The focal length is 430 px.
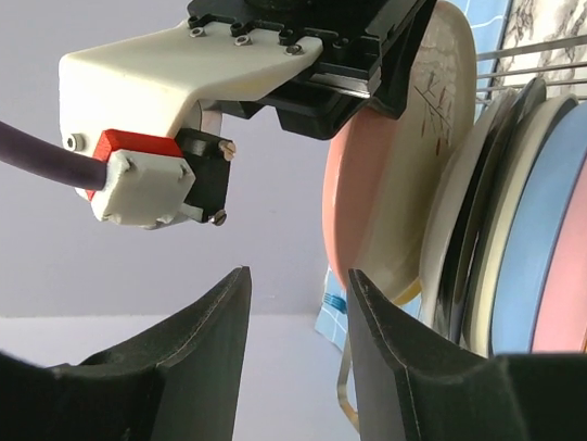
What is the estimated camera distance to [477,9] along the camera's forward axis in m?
0.51

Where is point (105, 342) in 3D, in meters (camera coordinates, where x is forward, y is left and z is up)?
(0.675, 0.293, -0.191)

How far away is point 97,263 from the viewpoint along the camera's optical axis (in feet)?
2.38

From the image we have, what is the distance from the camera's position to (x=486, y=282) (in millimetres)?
222

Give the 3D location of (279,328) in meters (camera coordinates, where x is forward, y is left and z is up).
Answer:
(0.818, 0.027, -0.208)

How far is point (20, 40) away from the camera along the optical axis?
609 mm

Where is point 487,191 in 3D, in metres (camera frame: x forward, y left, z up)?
(0.235, -0.110, 0.016)

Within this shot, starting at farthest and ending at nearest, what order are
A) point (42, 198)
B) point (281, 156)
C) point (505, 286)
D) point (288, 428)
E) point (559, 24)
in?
point (281, 156) → point (42, 198) → point (288, 428) → point (559, 24) → point (505, 286)

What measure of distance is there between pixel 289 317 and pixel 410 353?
0.82 metres

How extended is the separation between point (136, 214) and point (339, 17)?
0.09 m

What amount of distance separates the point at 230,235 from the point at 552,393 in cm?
78.1

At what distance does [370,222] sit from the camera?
0.843ft

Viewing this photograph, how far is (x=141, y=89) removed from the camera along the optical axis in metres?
0.11

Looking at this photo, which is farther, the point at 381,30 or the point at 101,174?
the point at 381,30

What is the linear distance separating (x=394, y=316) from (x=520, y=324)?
0.460ft

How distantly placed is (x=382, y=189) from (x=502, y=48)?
32.9cm

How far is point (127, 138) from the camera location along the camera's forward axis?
4.35 inches

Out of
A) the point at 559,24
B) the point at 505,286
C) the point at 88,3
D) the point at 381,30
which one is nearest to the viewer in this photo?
the point at 381,30

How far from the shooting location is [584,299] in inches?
6.73

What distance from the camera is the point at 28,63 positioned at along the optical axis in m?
0.62

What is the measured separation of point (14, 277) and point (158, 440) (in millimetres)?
762

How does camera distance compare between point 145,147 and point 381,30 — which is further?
point 381,30

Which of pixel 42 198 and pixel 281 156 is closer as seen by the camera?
pixel 42 198
